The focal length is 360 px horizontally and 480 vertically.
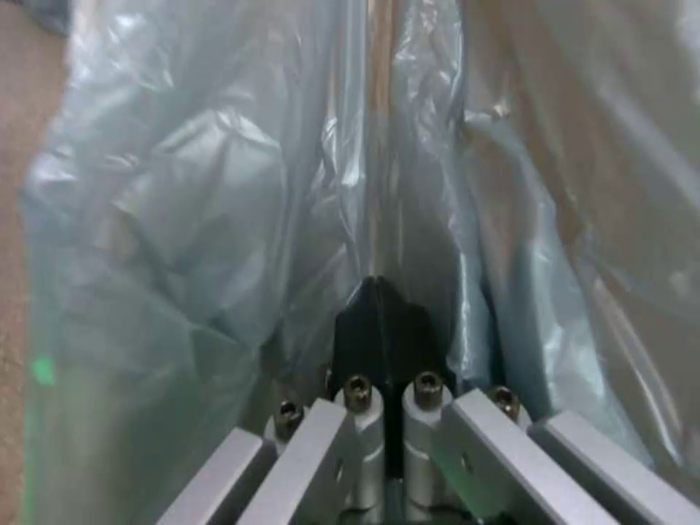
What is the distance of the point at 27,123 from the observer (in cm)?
34.6

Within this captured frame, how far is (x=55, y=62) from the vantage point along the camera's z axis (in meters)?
0.374

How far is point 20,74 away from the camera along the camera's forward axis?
0.355 m
